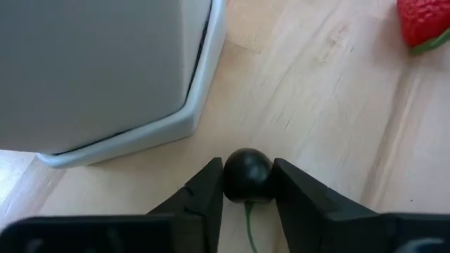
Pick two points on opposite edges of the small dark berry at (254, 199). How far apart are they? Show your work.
Physical size ~ 1.6 cm
Opposite edges: (232, 201), (271, 199)
Apparent size = sqrt((271 - 232)**2 + (201 - 199)**2) = 39 px
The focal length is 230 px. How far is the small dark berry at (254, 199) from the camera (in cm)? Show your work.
Distance = focal length * physical size / apparent size = 230 * 1.6 / 39 = 9.4 cm
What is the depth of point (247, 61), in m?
0.125
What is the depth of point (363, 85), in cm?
11.6
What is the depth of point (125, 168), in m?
0.114
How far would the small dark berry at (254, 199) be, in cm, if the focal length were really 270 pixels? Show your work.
Distance = focal length * physical size / apparent size = 270 * 1.6 / 39 = 11.1 cm
